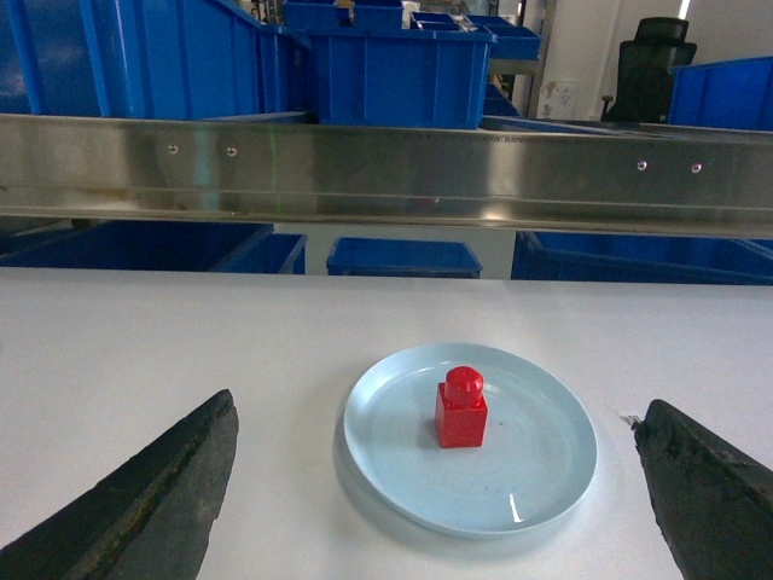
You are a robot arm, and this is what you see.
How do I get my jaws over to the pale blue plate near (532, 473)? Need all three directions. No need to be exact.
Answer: 0.08m to the right, 0.20m down and 0.16m forward.
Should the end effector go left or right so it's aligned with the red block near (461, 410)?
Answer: That's right.
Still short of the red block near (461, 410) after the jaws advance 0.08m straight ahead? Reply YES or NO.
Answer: YES
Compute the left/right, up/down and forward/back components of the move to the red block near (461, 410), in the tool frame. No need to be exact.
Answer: Move the gripper 0.03m to the right, 0.16m down and 0.18m forward.
